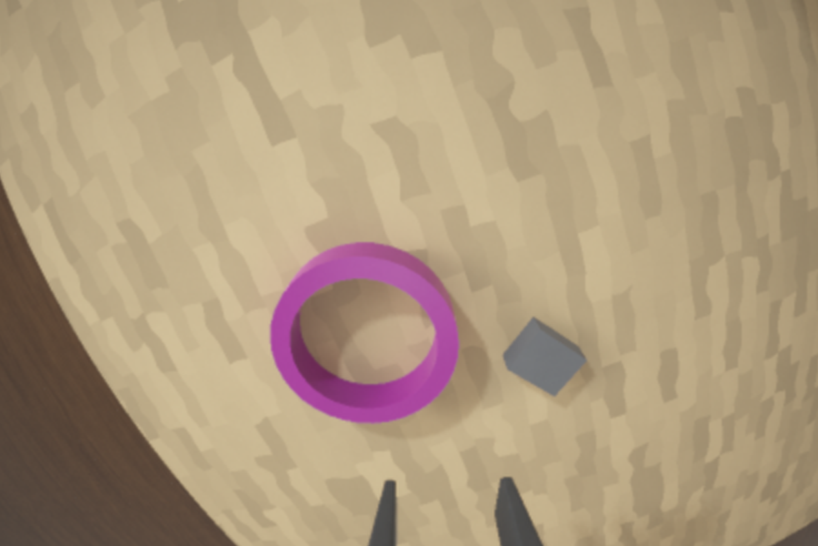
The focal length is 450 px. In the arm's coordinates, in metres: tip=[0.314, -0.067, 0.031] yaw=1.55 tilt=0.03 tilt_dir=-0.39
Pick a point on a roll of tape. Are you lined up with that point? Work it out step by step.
Roll of tape: at (357, 394)
Spot straight below the gripper: (432, 313)
Gap right in the image ≈ -0.042 m
Gap up in the image ≈ -0.057 m
Image right, in the arm's axes = (cos(yaw), sin(yaw)) = (cos(1.55), sin(1.55)) = (0.021, 1.000)
Image up, in the arm's axes = (-sin(yaw), cos(yaw)) = (-1.000, 0.021)
Move = gap right × image right + gap up × image up = -0.042 × (0.021, 1.000) + (-0.057) × (-1.000, 0.021) = (0.056, -0.043) m
Target = tip + move = (0.314, -0.067) + (0.056, -0.043) = (0.370, -0.110) m
Distance to move = √(0.056² + (-0.043)²) = 0.071 m
Lined up (within 0.02 m)? 0.071 ≥ 0.02, so no
